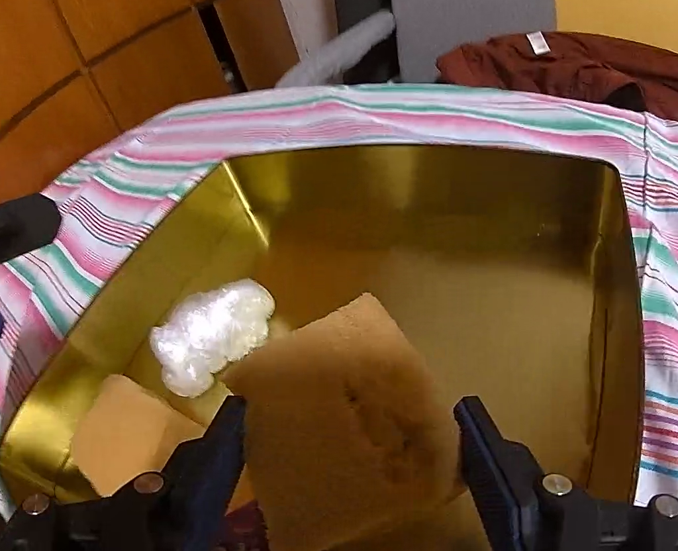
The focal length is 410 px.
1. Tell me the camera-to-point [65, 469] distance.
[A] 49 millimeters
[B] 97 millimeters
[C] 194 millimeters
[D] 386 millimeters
C
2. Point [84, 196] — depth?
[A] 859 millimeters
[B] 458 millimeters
B
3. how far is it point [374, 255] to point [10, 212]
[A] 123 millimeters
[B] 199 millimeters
B
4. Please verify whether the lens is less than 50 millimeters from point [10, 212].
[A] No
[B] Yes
A
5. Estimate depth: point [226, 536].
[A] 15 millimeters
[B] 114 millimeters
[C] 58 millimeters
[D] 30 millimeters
B
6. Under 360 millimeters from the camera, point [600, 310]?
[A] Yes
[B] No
A
